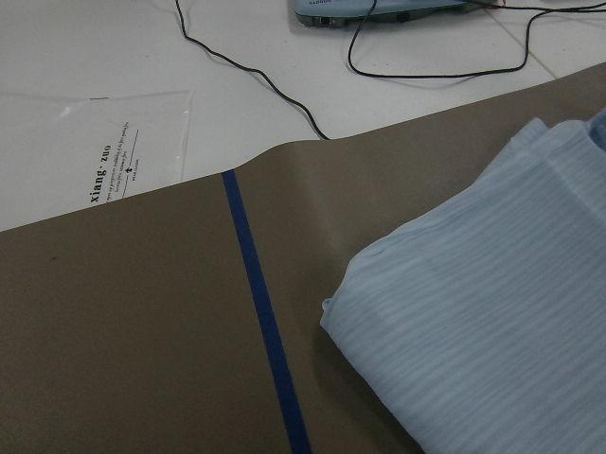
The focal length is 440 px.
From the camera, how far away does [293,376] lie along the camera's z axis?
9.92 inches

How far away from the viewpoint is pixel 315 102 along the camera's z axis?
543 mm

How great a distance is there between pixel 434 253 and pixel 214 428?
16.5 centimetres

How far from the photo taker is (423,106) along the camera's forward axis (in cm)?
52.4

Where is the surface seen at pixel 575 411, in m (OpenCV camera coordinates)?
(0.141, 0.095, 0.228)

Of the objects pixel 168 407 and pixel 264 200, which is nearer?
pixel 168 407

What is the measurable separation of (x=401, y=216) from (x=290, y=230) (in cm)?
8.0

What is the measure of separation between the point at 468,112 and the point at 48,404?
1.189 ft

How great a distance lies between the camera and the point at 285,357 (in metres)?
0.259

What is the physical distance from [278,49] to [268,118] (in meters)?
0.139

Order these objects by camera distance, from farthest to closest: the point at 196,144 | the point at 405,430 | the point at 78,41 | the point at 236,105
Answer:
the point at 78,41 > the point at 236,105 > the point at 196,144 > the point at 405,430

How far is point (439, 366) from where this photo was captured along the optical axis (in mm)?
234

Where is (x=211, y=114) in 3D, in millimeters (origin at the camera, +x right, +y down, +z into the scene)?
(-113, -142, 544)

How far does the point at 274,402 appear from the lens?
245 millimetres

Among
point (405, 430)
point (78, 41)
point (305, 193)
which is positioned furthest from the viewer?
point (78, 41)

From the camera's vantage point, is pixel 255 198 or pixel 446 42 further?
pixel 446 42

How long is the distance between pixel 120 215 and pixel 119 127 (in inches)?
10.11

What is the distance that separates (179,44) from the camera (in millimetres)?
640

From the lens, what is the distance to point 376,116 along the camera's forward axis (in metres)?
0.520

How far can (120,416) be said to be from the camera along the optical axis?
0.247 meters

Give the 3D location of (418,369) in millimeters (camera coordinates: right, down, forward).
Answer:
(61, 73, 231)

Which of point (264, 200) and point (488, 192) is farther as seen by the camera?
point (264, 200)

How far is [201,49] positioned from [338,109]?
23.9 cm
